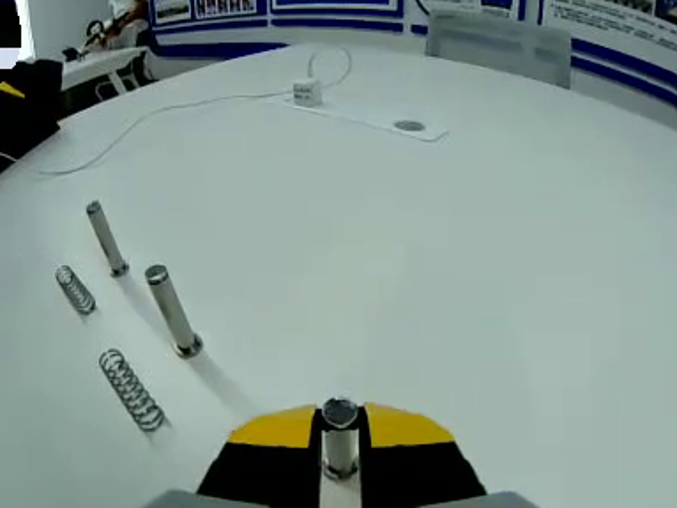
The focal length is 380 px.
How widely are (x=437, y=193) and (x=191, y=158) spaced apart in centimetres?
27.4

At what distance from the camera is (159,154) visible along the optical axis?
41.1 cm

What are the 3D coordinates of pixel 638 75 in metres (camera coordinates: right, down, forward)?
(1.543, -0.884, 1.275)

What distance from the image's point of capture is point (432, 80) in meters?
0.678

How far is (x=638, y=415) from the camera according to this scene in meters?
0.144

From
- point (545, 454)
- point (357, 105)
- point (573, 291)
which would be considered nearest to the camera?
point (545, 454)

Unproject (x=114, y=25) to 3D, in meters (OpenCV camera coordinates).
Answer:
(-1.628, -1.605, 1.944)

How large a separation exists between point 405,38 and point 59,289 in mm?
2346

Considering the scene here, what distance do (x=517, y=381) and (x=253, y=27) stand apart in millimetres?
3324

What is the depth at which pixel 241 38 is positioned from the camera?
2.865 metres

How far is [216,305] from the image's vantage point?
0.732 ft

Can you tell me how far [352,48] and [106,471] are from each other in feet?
3.762

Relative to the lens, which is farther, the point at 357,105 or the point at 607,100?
the point at 607,100

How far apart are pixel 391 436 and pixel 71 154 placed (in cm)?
58.1

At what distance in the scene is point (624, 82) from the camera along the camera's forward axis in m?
1.351

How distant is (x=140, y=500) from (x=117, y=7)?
3056 millimetres

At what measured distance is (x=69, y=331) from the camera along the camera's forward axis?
0.651ft

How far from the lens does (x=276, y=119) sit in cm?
48.8

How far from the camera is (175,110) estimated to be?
0.561 m

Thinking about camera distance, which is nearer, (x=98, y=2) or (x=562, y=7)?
(x=562, y=7)

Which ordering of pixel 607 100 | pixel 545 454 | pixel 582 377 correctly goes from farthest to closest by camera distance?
1. pixel 607 100
2. pixel 582 377
3. pixel 545 454

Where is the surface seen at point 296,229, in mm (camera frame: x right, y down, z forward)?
(-33, -19, 285)

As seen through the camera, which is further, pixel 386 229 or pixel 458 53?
pixel 458 53
